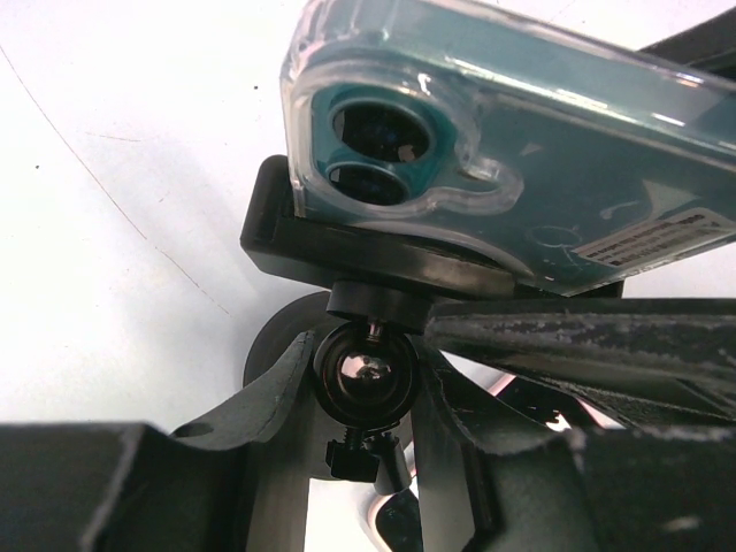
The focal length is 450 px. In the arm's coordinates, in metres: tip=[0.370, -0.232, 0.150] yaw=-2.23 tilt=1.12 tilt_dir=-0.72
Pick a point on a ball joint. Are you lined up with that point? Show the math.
Ball joint: pixel (366, 374)
Where the gripper would land if lowered straight down: (366, 333)
Error right in the image ≈ -0.004 m
Error up in the image ≈ -0.014 m
Image right, in the arm's axes = (cos(yaw), sin(yaw)) = (cos(-2.23), sin(-2.23)) = (-0.612, -0.790)
Image up, in the arm's axes = (-sin(yaw), cos(yaw)) = (0.790, -0.612)
Move = error right × image right + error up × image up = -0.004 × (-0.612, -0.790) + (-0.014) × (0.790, -0.612) = (-0.009, 0.012) m
New position = tip + move = (0.370, -0.232) + (-0.009, 0.012) = (0.361, -0.220) m
Distance to move = √((-0.009)² + 0.012²) = 0.015 m
Lined up (within 0.02 m)? 0.015 < 0.02, so yes
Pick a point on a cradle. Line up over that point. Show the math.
Cradle: pixel (345, 246)
Where the gripper would land if lowered straight down: (366, 333)
Error right in the image ≈ -0.009 m
Error up in the image ≈ 0.017 m
Image right, in the arm's axes = (cos(yaw), sin(yaw)) = (cos(-2.23), sin(-2.23)) = (-0.612, -0.790)
Image up, in the arm's axes = (-sin(yaw), cos(yaw)) = (0.790, -0.612)
Move = error right × image right + error up × image up = -0.009 × (-0.612, -0.790) + 0.017 × (0.790, -0.612) = (0.019, -0.003) m
New position = tip + move = (0.370, -0.232) + (0.019, -0.003) = (0.389, -0.235) m
Distance to move = √(0.019² + (-0.003)²) = 0.019 m
Lined up to begin with (within 0.02 m)? 0.019 < 0.02, so yes
